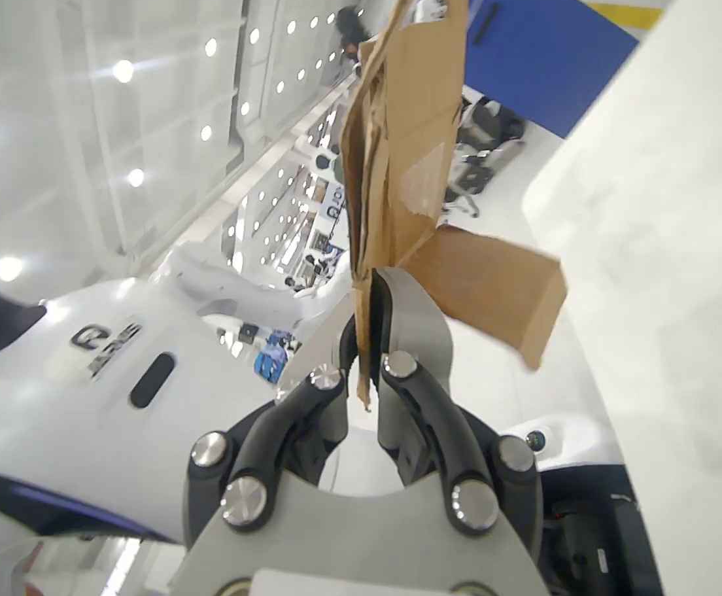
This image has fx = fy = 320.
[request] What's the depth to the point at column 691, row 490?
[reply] About 23.7 cm.
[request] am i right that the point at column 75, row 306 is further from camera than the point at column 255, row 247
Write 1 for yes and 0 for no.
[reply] 0
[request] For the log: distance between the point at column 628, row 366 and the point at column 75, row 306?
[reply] About 63.2 cm.
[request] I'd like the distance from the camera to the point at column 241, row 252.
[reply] About 636.2 cm.
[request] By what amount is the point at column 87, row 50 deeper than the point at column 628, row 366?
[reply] About 226.7 cm.
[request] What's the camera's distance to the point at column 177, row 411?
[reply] About 34.9 cm.
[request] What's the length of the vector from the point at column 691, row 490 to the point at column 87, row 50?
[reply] About 447.3 cm.
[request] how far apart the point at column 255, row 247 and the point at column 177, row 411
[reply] About 650.7 cm.
